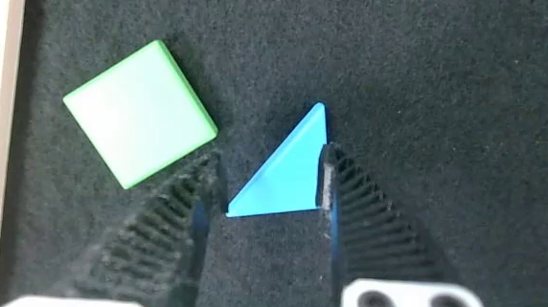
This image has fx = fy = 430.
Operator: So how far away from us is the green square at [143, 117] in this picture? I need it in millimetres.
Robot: 135
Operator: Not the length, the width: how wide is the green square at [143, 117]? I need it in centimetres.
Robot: 3.5
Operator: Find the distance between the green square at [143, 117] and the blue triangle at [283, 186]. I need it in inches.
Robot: 1.9
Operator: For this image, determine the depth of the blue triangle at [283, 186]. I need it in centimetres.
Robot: 14.0
